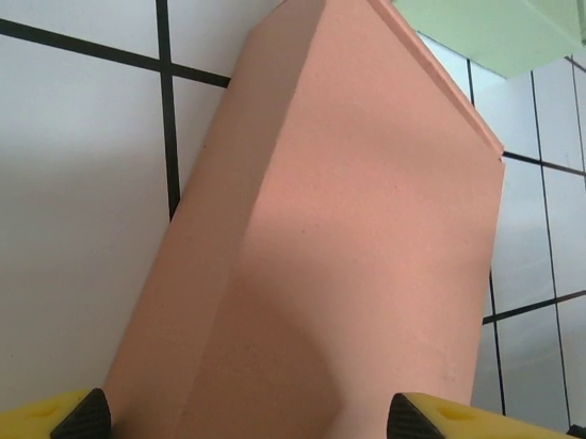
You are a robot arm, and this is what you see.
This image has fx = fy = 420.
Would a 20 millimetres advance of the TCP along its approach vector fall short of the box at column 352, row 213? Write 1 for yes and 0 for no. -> 1
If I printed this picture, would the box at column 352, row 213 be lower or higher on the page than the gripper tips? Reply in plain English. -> The box at column 352, row 213 is higher in the picture.
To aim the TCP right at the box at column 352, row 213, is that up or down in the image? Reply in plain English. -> Up, in the image.
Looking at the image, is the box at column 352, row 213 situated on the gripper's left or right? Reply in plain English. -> Right, judging by the image.
